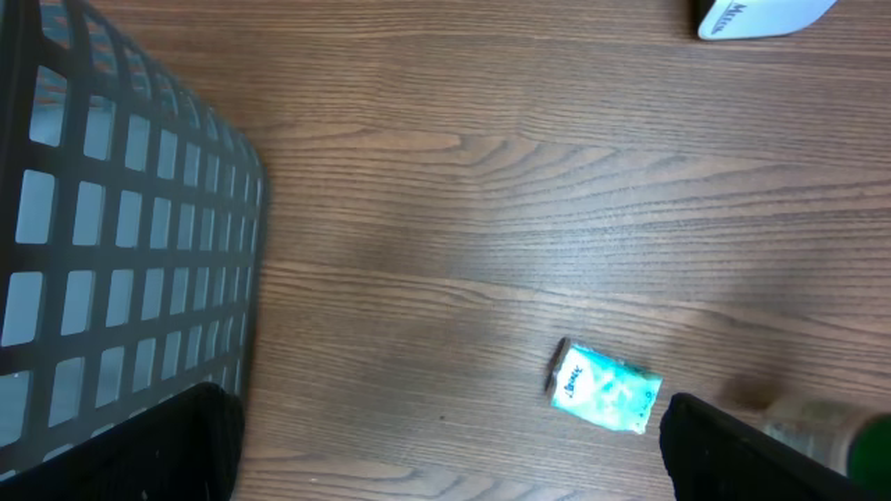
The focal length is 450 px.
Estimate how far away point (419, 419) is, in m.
0.381
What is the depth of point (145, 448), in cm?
7.1
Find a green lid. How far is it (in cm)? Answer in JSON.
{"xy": [868, 478], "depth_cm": 24.2}
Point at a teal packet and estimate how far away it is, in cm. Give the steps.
Position in the image: (604, 390)
Edge pixels: (553, 369), (650, 409)
Apparent span = √((650 - 553)² + (409 - 369)²) = 105 px
Actual span ≈ 7.7 cm
Distance from the camera = focal length · actual span / apparent span = 450 · 7.7 / 105 = 33.0 cm
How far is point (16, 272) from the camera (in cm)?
15.6
